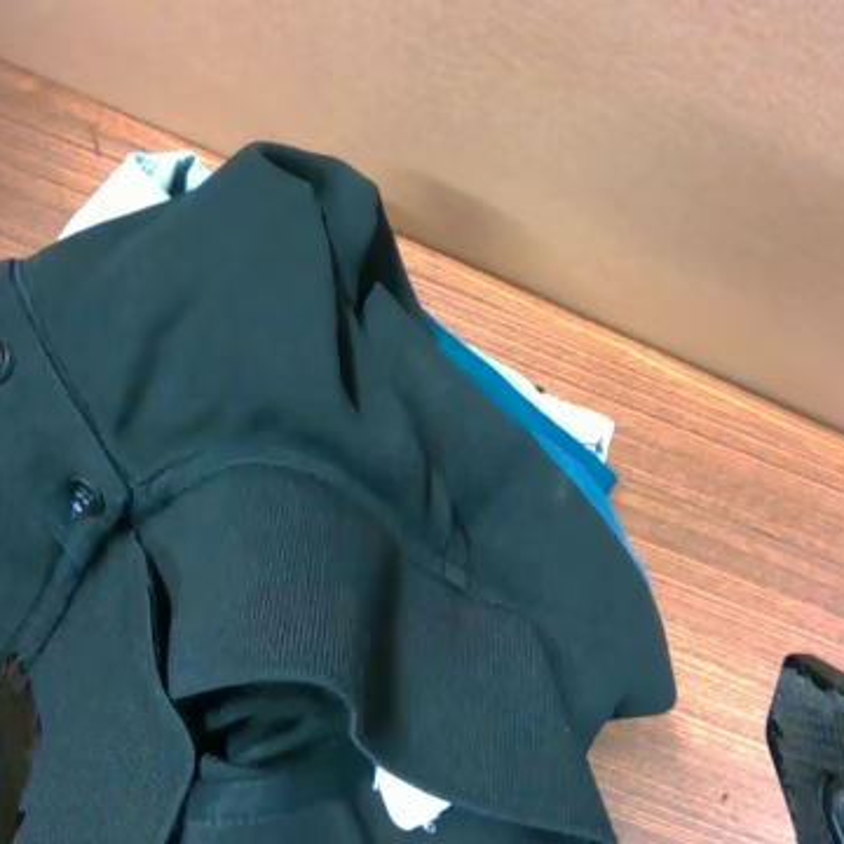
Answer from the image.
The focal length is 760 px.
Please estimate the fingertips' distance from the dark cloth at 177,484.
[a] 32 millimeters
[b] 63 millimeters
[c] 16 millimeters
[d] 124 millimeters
d
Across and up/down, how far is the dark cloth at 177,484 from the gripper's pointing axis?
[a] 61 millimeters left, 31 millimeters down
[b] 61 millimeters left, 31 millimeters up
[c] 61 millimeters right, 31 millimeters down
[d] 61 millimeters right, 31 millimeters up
a
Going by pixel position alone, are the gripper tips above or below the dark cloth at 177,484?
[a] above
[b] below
b
